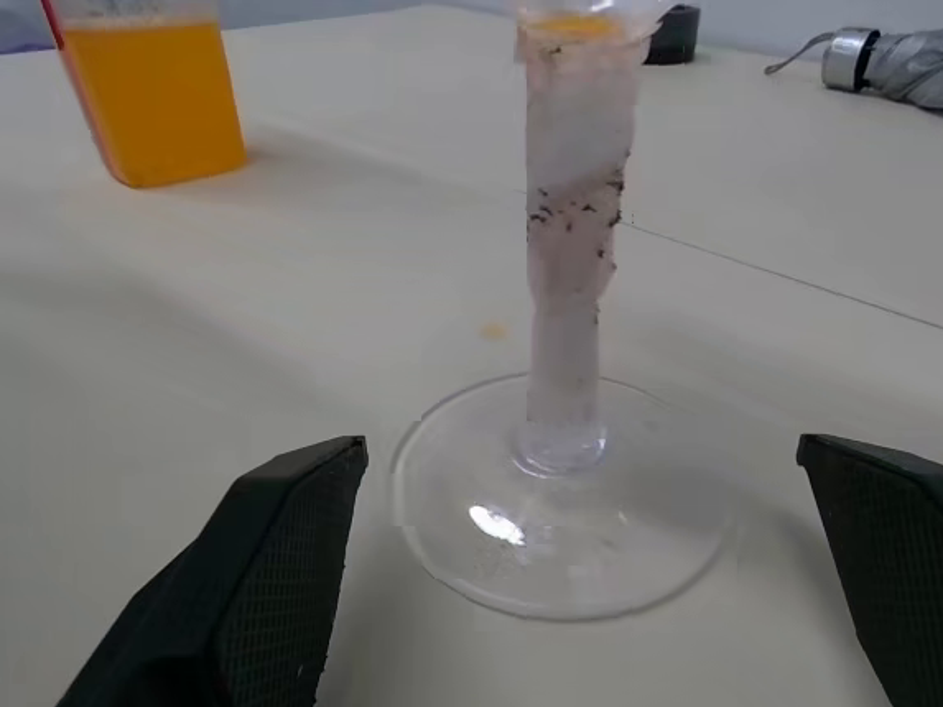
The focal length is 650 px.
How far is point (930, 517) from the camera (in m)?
0.071
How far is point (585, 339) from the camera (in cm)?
11.4
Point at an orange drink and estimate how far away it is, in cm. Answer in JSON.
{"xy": [155, 92], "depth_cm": 26.3}
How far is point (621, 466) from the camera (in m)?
0.133
